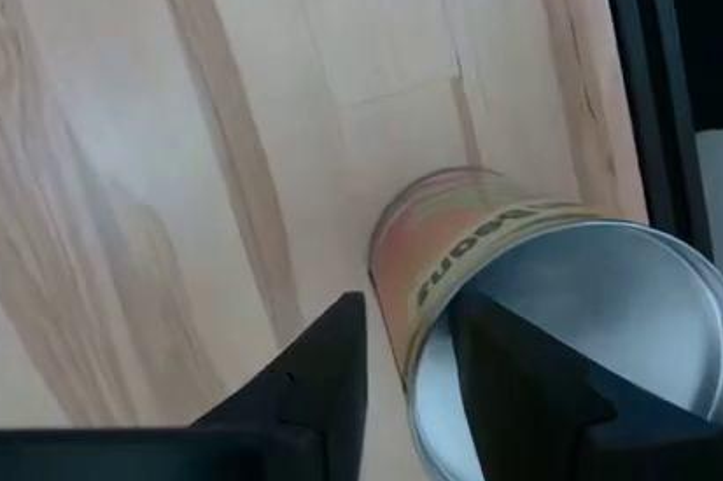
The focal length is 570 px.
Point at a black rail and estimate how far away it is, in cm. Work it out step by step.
Position in the image: (652, 72)
Edge pixels: (628, 81), (683, 73)
Apparent size = √((683 − 628)² + (81 − 73)²) = 56 px
Physical size ≈ 2.0 cm
Distance from the camera = focal length × physical size / apparent size = 570 × 2.0 / 56 = 20.4 cm
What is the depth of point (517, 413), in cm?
7.4
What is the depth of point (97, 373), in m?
0.207
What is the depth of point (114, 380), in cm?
20.8
